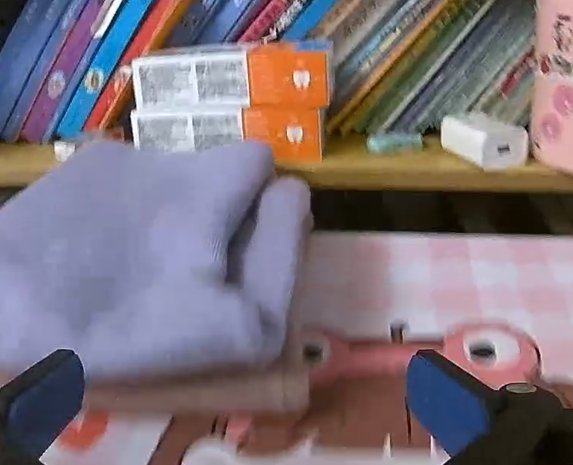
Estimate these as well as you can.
Operator: In terms of distance to the camera, which is greater: point [67, 212] or point [362, 18]?
Robot: point [362, 18]
Operator: Find the distance between point [354, 257] and the camera. Use mm.
Robot: 355
Operator: How far is point [386, 263] from where the picture was taken in mm?
Robot: 345
Operator: Tell me how far into the scene point [242, 111] sits, measured from the camera. Use mm.
Robot: 395
